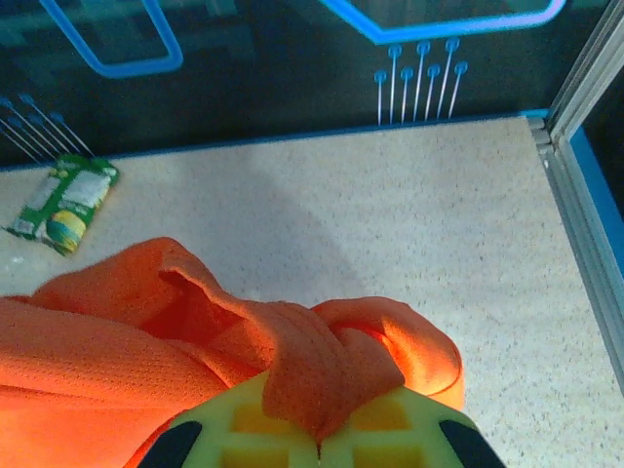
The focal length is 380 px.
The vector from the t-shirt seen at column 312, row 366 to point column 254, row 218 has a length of 494 millimeters.
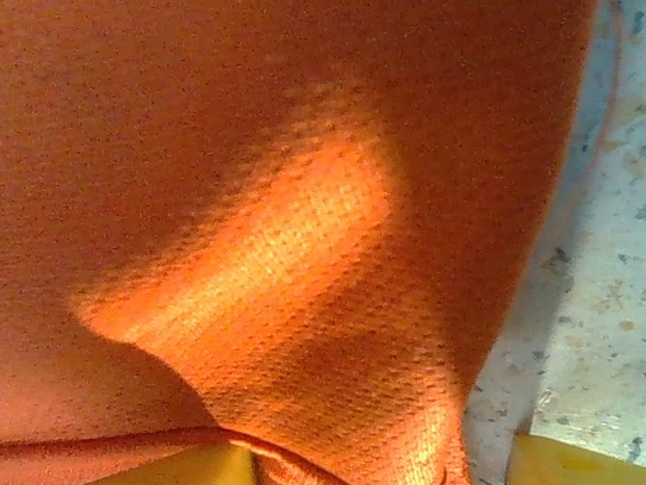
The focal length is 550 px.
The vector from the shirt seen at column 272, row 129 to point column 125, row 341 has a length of 39 millimeters.
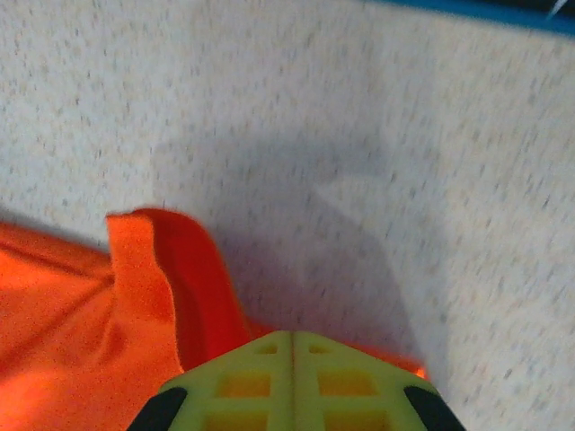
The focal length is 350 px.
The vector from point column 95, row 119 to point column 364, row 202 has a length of 190 millimeters.
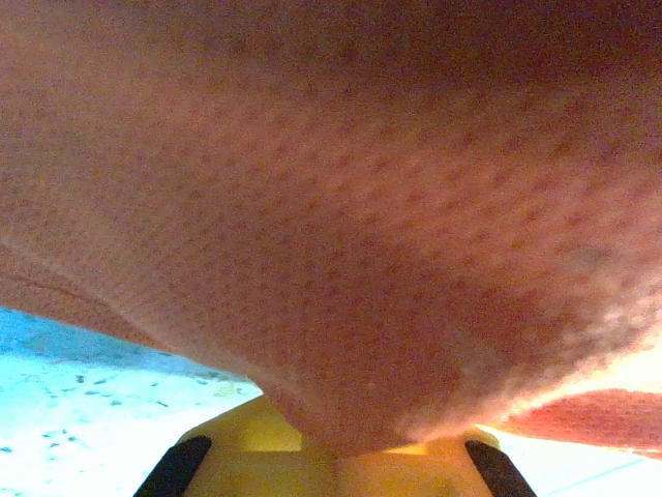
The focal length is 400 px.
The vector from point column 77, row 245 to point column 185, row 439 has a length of 34 millimeters.
